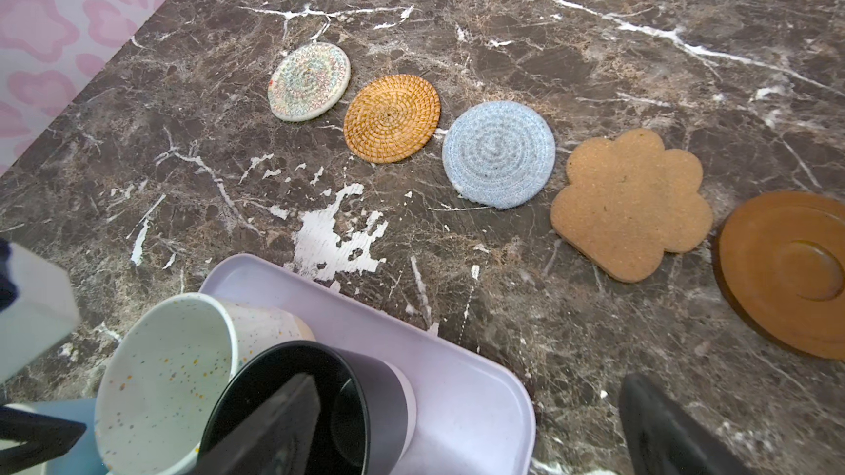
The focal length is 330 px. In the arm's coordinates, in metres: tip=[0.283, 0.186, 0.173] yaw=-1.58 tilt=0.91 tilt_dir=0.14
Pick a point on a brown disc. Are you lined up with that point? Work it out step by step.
Brown disc: pixel (811, 267)
Spot straight below the gripper: (502, 376)
Offset right in the picture ≈ 0.218 m
Offset up in the picture ≈ 0.063 m
Picture right, in the arm's axes = (cos(yaw), sin(yaw)) = (cos(-1.58), sin(-1.58)) = (-0.009, -1.000)
Picture up, in the arm's axes = (-sin(yaw), cos(yaw)) = (1.000, -0.009)
Move = offset right × picture right + offset up × picture up = 0.218 × (-0.009, -1.000) + 0.063 × (1.000, -0.009) = (0.061, -0.219) m
New position = tip + move = (0.283, 0.186) + (0.061, -0.219) = (0.344, -0.033) m
Length of the move = √(0.061² + (-0.219)²) = 0.227 m
Lined up (within 0.02 m)? 0.227 ≥ 0.02, so no
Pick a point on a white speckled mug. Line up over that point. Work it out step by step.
White speckled mug: pixel (190, 344)
Spot straight below the gripper: (502, 376)
Offset right in the picture ≈ -0.207 m
Offset up in the picture ≈ 0.021 m
Picture right, in the arm's axes = (cos(yaw), sin(yaw)) = (cos(-1.58), sin(-1.58)) = (-0.009, -1.000)
Picture up, in the arm's axes = (-sin(yaw), cos(yaw)) = (1.000, -0.009)
Move = offset right × picture right + offset up × picture up = -0.207 × (-0.009, -1.000) + 0.021 × (1.000, -0.009) = (0.023, 0.207) m
New position = tip + move = (0.283, 0.186) + (0.023, 0.207) = (0.306, 0.393) m
Length of the move = √(0.023² + 0.207²) = 0.208 m
Already lined up (within 0.02 m)? 0.208 ≥ 0.02, so no
